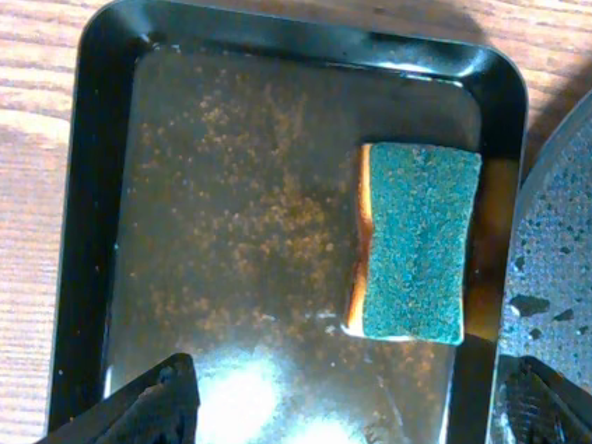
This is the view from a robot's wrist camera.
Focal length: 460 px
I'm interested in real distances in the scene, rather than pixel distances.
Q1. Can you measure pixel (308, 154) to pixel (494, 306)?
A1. Somewhere around 113 millimetres.

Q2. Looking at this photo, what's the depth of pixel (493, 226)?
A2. The depth is 201 millimetres.

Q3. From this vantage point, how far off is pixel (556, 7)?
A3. About 220 millimetres.

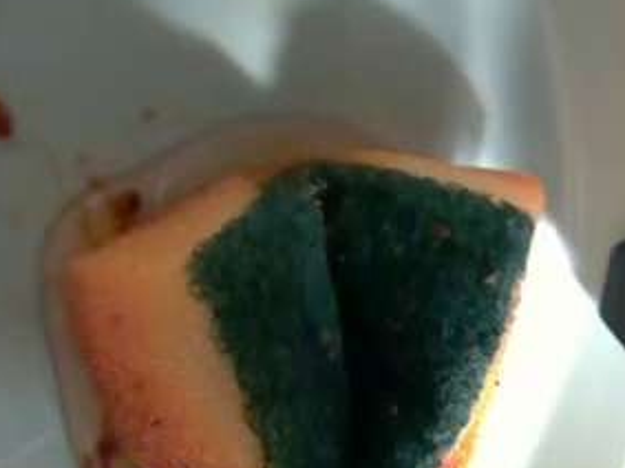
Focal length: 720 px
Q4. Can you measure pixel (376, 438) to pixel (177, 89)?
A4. Somewhere around 44 millimetres.

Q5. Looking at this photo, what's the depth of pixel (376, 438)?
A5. The depth is 75 millimetres.

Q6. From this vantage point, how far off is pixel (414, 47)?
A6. About 98 millimetres.

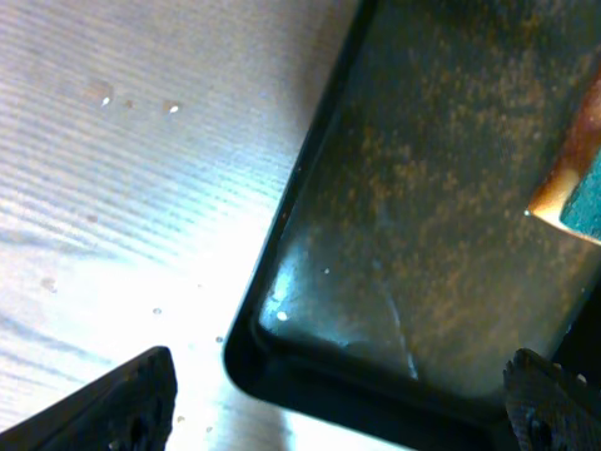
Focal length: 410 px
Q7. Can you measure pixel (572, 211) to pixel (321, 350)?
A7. Somewhere around 150 millimetres.

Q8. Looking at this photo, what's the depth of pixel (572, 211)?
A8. The depth is 177 millimetres.

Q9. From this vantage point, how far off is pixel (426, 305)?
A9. About 223 millimetres.

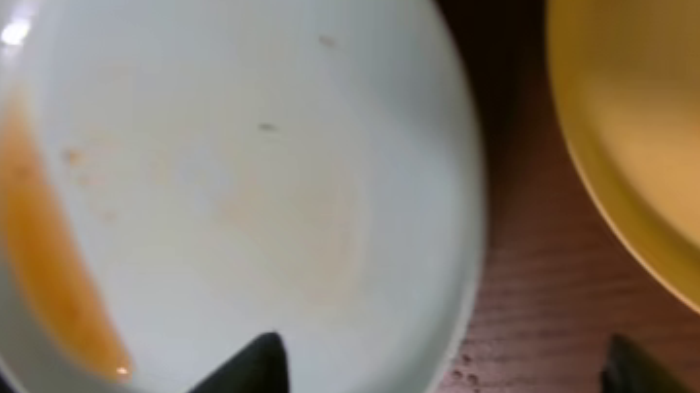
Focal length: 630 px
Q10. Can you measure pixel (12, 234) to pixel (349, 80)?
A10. Somewhere around 133 millimetres.

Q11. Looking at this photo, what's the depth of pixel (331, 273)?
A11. The depth is 206 millimetres.

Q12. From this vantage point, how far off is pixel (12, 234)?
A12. About 237 millimetres.

